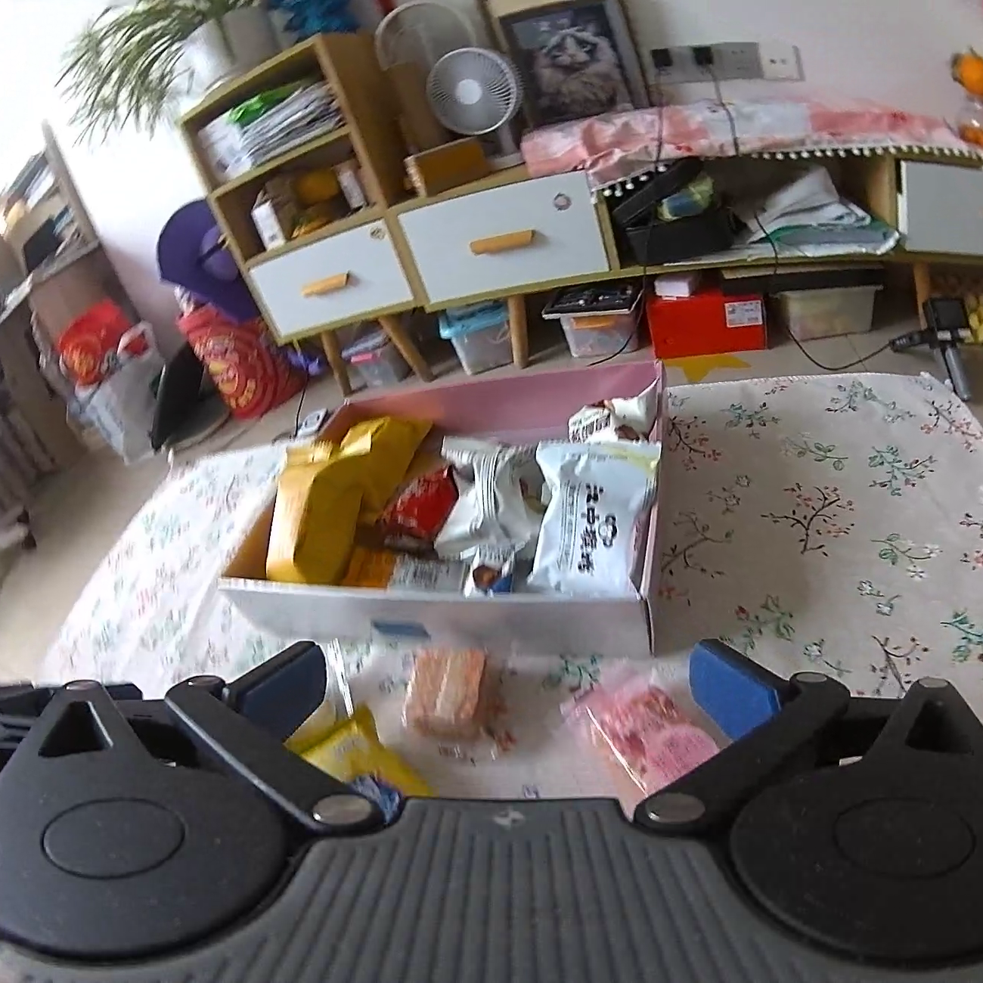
Q: In the picture, is the fan further left or further right than the pink biscuit pack near column 645, row 738? Answer in JSON.
A: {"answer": "left"}
Q: To bring the pink biscuit pack near column 645, row 738 to the orange wafer pack near column 448, row 693, should the robot move it toward the left or the right side of the image? Answer in JSON.
A: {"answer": "left"}
Q: Pretend the robot grabs the pink biscuit pack near column 645, row 738 and brings it to the pink-lined cardboard box near column 437, row 617. Does the gripper carry it left or right in the frame? Answer in JSON.
A: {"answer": "left"}
Q: As the camera sees it, how much left or right, up or down, and forward or back does the yellow pack near column 354, row 749 need to travel to get to the pink-lined cardboard box near column 437, row 617? Use cm. A rough figure will do. Use signs: + is right and down and forward. Answer in JSON.
A: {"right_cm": 3, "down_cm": -5, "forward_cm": 4}
